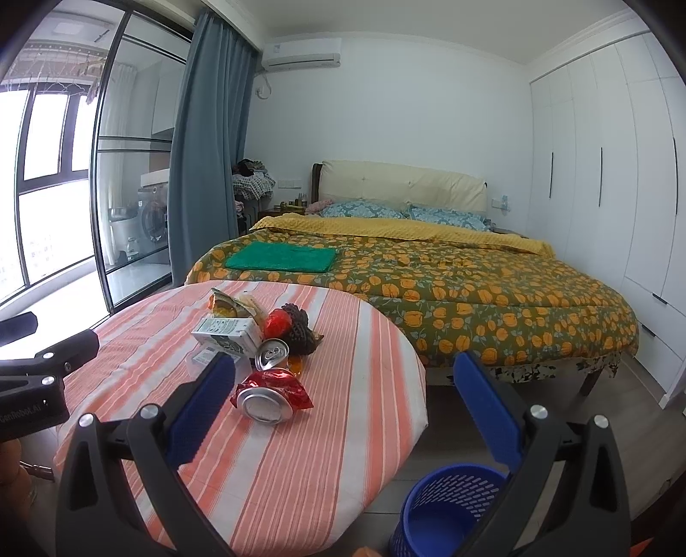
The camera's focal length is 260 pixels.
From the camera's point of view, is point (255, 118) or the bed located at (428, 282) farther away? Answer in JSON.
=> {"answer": "point (255, 118)"}
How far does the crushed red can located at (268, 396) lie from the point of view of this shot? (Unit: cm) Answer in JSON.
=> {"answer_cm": 26.8}
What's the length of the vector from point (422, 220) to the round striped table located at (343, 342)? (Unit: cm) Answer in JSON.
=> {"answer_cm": 185.1}
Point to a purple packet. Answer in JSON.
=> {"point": null}
